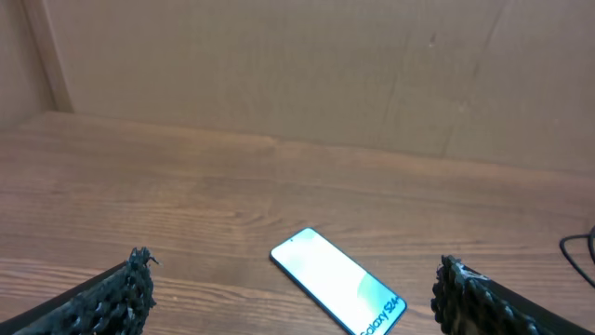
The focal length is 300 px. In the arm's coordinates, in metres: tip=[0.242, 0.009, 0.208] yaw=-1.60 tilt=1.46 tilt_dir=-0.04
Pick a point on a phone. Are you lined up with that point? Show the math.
Phone: at (360, 302)
Going straight down, the gripper lands: below the picture
Error right in the picture ≈ 0.095 m
Error up in the picture ≈ 0.138 m
Picture right, in the arm's axes = (cos(yaw), sin(yaw)) = (cos(-1.60), sin(-1.60)) = (-0.029, -1.000)
Picture up, in the arm's axes = (-sin(yaw), cos(yaw)) = (1.000, -0.029)
Move = error right · picture right + error up · picture up = 0.095 · (-0.029, -1.000) + 0.138 · (1.000, -0.029) = (0.135, -0.099) m
Goal = tip + move = (0.242, 0.009) + (0.135, -0.099) = (0.377, -0.090) m
Length of the move = √(0.135² + (-0.099)²) = 0.167 m
Lined up (within 0.02 m)? 0.167 ≥ 0.02, so no
